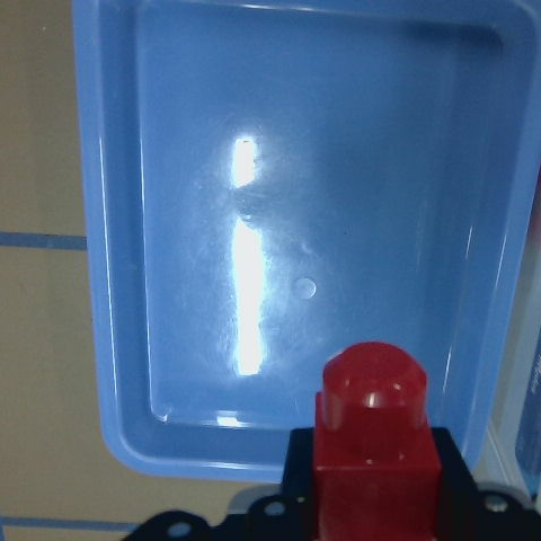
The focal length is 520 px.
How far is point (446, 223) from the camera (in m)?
0.341
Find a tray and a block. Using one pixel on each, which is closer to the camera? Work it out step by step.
Tray: pixel (304, 168), depth ≈ 32.8 cm
Block: pixel (370, 445), depth ≈ 12.7 cm
Compare the depths: 12.7 < 32.8
Answer: block
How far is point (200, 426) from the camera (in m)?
0.387
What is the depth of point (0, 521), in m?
0.424
